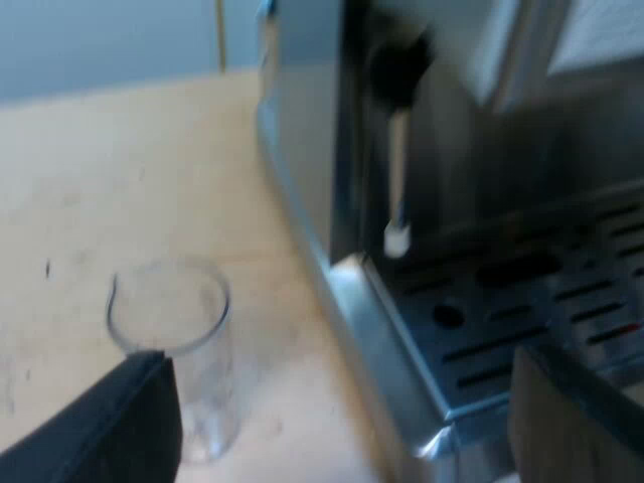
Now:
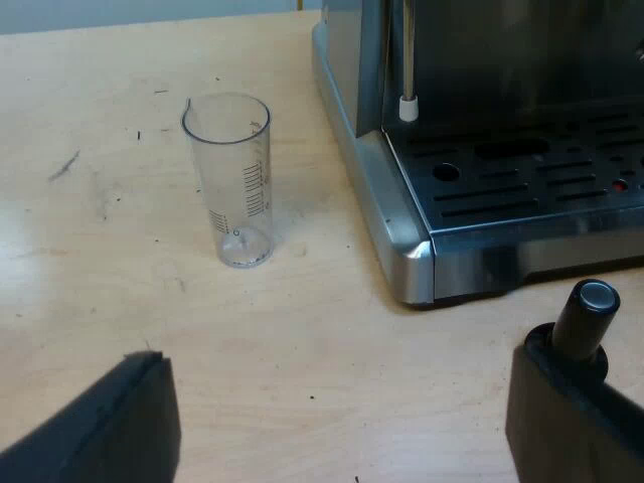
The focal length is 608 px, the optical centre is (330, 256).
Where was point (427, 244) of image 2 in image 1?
[446, 431]
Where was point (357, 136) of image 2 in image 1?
[332, 266]
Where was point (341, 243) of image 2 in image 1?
[323, 403]
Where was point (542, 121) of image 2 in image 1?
[546, 225]
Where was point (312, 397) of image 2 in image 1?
out of view
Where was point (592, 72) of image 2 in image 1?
[597, 164]
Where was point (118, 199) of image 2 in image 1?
[27, 373]
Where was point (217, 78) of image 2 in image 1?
[141, 179]
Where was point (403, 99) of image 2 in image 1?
[389, 228]
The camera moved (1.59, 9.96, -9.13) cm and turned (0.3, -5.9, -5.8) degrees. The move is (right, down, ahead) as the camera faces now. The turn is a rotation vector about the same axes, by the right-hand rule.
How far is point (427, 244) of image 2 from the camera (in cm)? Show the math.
In image 1: (446, 431)
Lens distortion: small
Without the rotation = (446, 431) rotated by (-0.3, 5.9, 5.8) degrees = (493, 453)
Disparity in y = 453 − 244 = 209 px
Pixels from centre = 453 − 256 = 197 px
Depth = (focal length × move down − pixels from centre × move ahead) ÷ disparity = (608 × 9.96 − 197 × (-9.13)) ÷ 209 = (6055.68 − (-1798.61)) ÷ 209 = 7854.29 ÷ 209 = 37.6 cm
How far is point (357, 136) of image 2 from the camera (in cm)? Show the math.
In image 1: (332, 266)
Lens distortion: small
Without the rotation = (332, 266) rotated by (-0.3, 5.9, 5.8) degrees = (394, 273)
Disparity in y = 273 − 136 = 137 px
Pixels from centre = 273 − 256 = 17 px
Depth = (focal length × move down − pixels from centre × move ahead) ÷ disparity = (608 × 9.96 − 17 × (-9.13)) ÷ 137 = (6055.68 − (-155.21)) ÷ 137 = 6210.89 ÷ 137 = 45.3 cm
